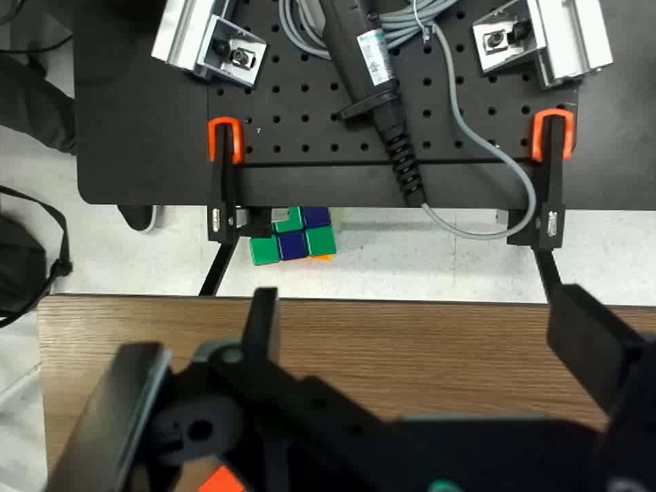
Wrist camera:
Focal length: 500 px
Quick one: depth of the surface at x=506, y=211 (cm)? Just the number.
47.9
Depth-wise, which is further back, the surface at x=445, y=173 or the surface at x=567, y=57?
surface at x=445, y=173
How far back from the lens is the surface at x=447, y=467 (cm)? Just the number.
7.4
